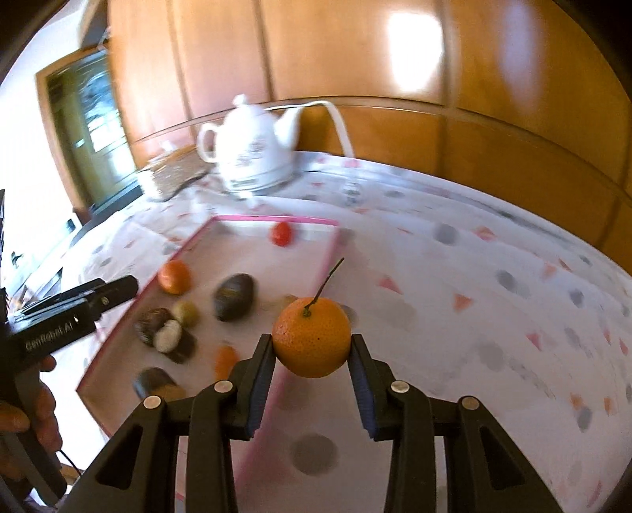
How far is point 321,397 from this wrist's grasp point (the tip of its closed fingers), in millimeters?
64

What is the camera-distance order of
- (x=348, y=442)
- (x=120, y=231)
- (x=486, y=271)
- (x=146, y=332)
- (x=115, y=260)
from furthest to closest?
(x=120, y=231) > (x=115, y=260) > (x=486, y=271) > (x=146, y=332) > (x=348, y=442)

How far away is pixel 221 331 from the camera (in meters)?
0.21

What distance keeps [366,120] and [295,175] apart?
0.18 m

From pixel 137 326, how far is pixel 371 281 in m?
0.24

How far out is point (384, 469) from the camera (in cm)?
11.8

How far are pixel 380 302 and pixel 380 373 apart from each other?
143 millimetres

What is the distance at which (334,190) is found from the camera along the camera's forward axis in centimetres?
40.2

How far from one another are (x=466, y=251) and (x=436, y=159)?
20.6cm

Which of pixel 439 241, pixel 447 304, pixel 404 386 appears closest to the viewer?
pixel 404 386

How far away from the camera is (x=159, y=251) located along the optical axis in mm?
335

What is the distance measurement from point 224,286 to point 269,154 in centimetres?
27.7

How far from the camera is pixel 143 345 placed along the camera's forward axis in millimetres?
202

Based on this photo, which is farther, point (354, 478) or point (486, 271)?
point (486, 271)

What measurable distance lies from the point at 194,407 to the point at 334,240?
0.715 feet

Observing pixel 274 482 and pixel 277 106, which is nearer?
pixel 274 482

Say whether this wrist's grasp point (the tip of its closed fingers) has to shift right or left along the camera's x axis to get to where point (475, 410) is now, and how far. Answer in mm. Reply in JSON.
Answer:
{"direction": "right", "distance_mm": 53}

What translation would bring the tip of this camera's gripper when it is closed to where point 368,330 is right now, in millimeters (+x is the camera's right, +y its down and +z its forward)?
(49, 11, 74)

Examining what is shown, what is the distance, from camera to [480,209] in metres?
0.32

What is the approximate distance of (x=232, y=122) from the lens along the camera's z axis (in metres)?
0.36

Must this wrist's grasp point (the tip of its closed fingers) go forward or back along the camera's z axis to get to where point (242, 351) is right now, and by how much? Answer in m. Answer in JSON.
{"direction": "forward", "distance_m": 0.064}

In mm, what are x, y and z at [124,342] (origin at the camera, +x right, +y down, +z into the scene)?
(-201, 73, 198)

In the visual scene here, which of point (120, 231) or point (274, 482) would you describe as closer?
point (274, 482)

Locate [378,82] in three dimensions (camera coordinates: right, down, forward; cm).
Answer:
(11.9, -34.2, 31.7)

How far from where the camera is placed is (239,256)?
289 millimetres

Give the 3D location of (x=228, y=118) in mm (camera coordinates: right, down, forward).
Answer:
(-153, -292, 366)

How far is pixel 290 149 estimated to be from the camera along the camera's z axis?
0.41m
